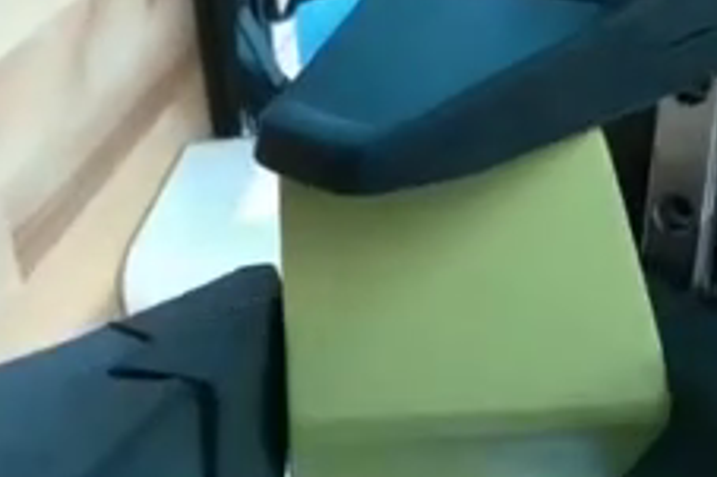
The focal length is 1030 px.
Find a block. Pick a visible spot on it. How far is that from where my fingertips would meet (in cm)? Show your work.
Where the fingertips would meet: at (440, 323), depth ≈ 11.0 cm
Block: at (465, 307), depth ≈ 8.9 cm
Ahead = object depth − fingertip depth = 8.9 − 11.0 = -2.1 cm
Right of the fingertips ≈ 0.0 cm
Down from the fingertips ≈ -0.5 cm
Straight-line distance = √(ahead² + right² + down²) = √((-2.1)² + 0.0² + (-0.5)²) = 2.2 cm
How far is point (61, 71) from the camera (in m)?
0.430
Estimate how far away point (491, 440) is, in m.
0.085
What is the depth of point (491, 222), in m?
0.094
